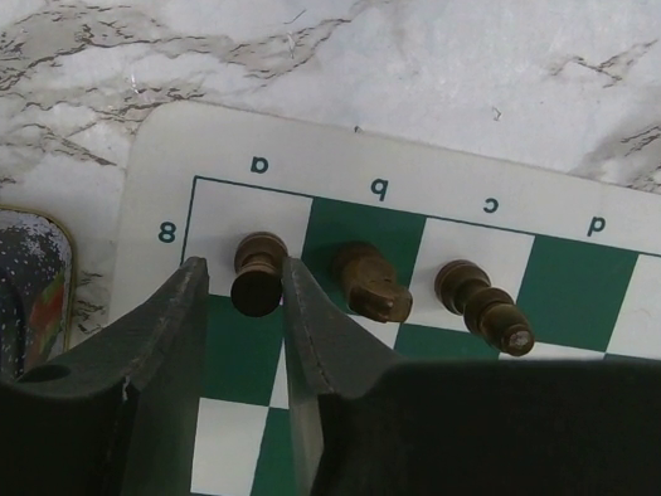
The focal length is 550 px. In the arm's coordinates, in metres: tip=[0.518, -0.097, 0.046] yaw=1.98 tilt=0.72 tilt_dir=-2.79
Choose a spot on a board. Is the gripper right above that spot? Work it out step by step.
Board: pixel (633, 270)
Where the gripper would land: (244, 269)
Offset right in the image: about 0.131 m
Offset up in the image: about -0.010 m
Image right, in the arm's axes = (cos(yaw), sin(yaw)) = (cos(1.98), sin(1.98)) = (-0.398, 0.917)
Image up, in the arm's axes = (-sin(yaw), cos(yaw)) = (-0.917, -0.398)
Move = offset right * image right + offset up * image up = 0.131 * (-0.398, 0.917) + (-0.010) * (-0.917, -0.398) = (-0.043, 0.124) m
New position = tip + move = (0.518, -0.097) + (-0.043, 0.124) = (0.475, 0.027) m
Distance to move = sqrt((-0.043)^2 + 0.124^2) = 0.131 m
Lined up (within 0.02 m)? 0.131 >= 0.02, so no
